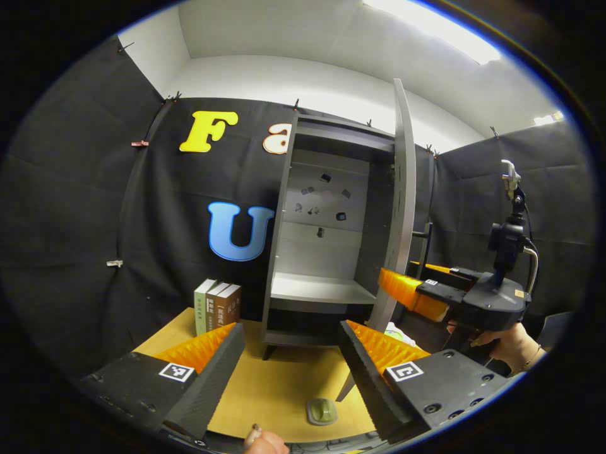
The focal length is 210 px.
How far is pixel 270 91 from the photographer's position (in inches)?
41.29

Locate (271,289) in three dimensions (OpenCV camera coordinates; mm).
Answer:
(-93, 211, 570)

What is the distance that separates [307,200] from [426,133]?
4.267 ft

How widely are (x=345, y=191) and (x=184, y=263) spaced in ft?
2.967

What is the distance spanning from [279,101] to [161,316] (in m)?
1.672

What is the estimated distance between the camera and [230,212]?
38.72 inches

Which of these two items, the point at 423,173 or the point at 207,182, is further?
the point at 423,173

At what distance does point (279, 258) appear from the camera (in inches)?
34.41

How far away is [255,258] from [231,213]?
29.1 centimetres

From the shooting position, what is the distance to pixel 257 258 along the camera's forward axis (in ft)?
3.339

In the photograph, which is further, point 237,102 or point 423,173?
point 423,173

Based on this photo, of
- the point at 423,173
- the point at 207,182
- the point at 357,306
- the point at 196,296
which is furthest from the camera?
the point at 423,173

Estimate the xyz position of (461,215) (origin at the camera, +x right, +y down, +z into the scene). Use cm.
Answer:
(96.9, -8.5, 95.6)

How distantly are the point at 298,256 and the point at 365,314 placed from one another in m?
0.403

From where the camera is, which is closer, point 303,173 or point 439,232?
point 303,173

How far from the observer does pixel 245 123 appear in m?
0.997

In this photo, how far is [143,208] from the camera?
822 mm

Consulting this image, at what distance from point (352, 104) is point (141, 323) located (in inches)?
84.36

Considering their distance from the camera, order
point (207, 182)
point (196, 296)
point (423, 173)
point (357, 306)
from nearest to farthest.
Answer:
point (196, 296) → point (357, 306) → point (207, 182) → point (423, 173)

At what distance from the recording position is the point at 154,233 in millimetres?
853

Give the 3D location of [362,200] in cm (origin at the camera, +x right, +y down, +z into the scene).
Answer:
(27.4, -13.6, 89.0)

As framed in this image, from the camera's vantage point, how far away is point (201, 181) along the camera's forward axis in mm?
932

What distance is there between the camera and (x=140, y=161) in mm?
774
